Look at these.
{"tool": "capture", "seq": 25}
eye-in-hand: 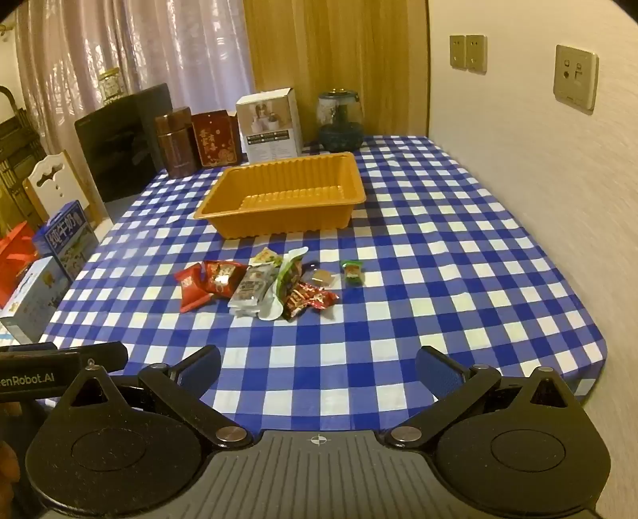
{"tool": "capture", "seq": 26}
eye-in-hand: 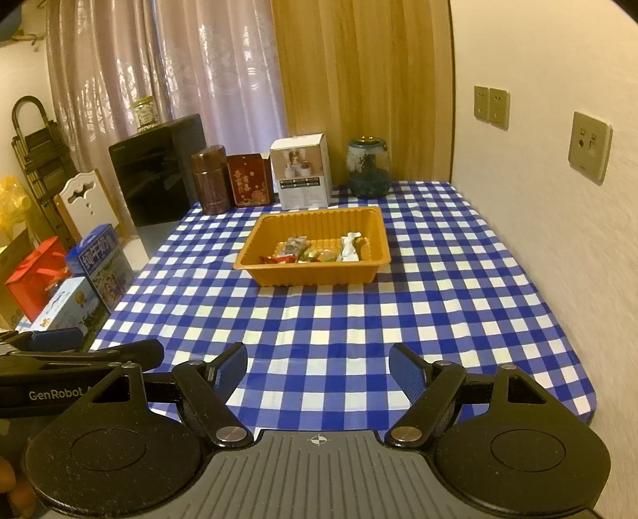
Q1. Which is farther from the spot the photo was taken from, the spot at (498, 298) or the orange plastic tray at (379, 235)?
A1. the orange plastic tray at (379, 235)

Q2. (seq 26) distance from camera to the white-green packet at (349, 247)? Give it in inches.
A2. around 23.5 inches

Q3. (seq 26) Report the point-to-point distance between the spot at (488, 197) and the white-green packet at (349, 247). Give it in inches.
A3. around 15.8 inches

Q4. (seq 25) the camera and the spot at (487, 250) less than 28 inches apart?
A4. yes

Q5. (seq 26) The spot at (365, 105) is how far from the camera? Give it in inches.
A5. around 30.1 inches

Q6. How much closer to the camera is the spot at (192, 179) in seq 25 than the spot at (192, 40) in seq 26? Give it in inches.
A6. 18.8 inches

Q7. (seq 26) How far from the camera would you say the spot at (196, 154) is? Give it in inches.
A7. around 30.1 inches

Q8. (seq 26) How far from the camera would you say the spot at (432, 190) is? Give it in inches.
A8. around 33.4 inches

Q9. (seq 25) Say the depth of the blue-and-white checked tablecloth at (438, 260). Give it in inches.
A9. around 16.1 inches

